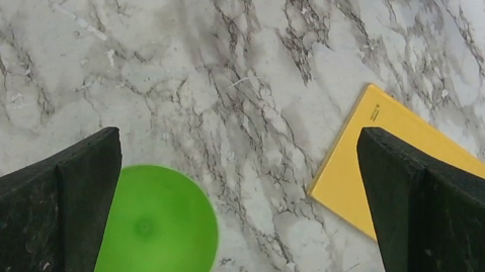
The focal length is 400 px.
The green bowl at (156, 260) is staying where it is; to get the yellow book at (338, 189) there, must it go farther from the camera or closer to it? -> Closer
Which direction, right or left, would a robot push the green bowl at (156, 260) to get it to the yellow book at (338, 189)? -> Right
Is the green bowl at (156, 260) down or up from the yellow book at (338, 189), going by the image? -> Down
